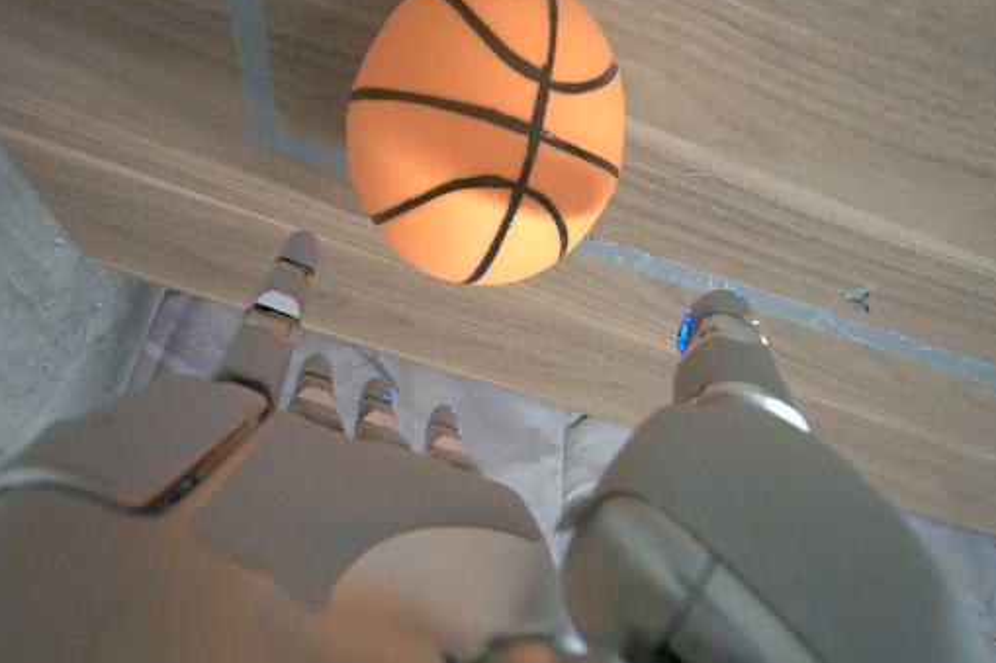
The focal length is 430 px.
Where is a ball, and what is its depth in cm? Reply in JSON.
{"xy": [486, 124], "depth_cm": 14.0}
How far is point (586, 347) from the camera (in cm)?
41.9
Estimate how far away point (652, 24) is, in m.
0.193
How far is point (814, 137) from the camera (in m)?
0.219
